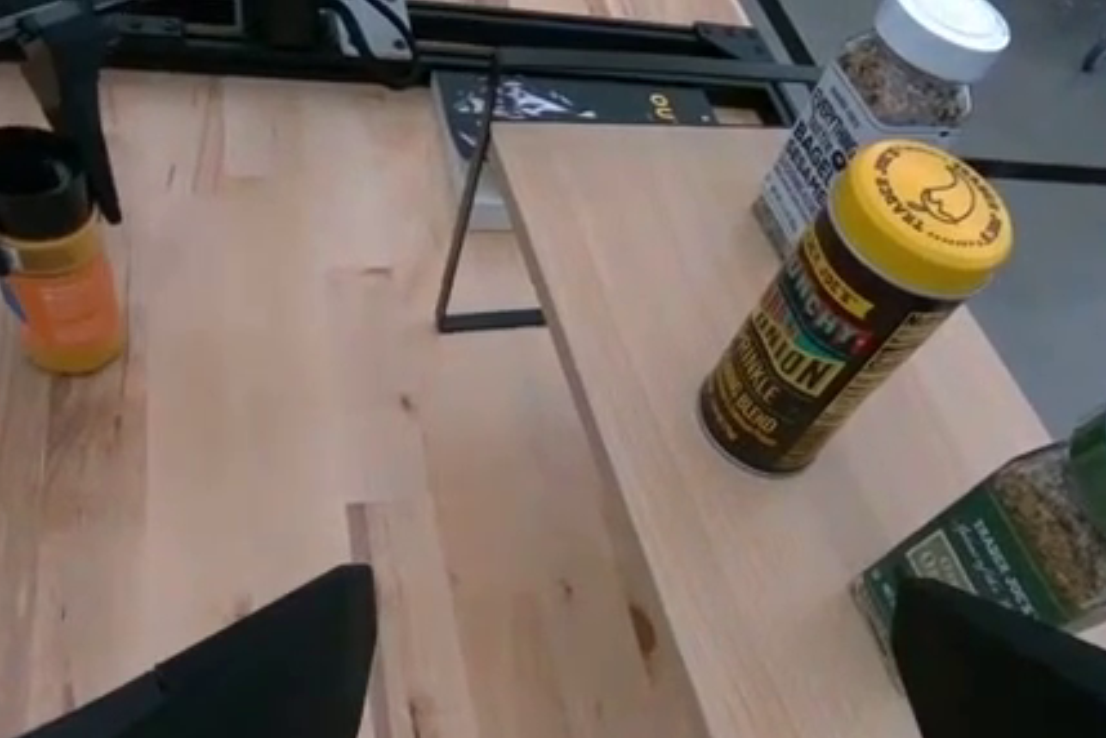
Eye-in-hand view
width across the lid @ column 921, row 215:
4.6 centimeters.
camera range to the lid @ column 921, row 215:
21.5 centimeters.
